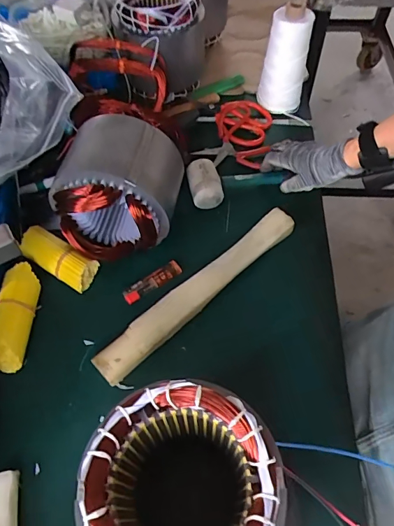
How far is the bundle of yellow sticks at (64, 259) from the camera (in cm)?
55.2
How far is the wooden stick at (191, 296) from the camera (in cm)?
53.6
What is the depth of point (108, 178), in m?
0.463
